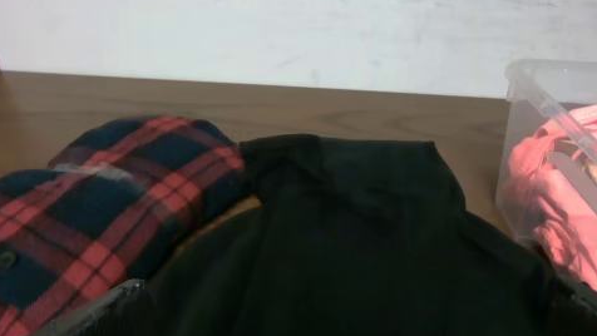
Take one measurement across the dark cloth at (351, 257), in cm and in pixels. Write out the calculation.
True size ≈ 24.2 cm
Edge pixels: (178, 257), (536, 257)
Size in the image = 536 - 178 = 358 px
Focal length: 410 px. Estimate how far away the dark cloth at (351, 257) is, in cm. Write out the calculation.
Depth = focal length × true size / size in the image = 410 × 24.2 / 358 = 27.7 cm
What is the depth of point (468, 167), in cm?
44.1
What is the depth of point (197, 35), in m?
0.566
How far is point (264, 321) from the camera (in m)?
0.232
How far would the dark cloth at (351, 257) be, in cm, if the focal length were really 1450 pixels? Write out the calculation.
Depth = focal length × true size / size in the image = 1450 × 24.2 / 358 = 98.0 cm
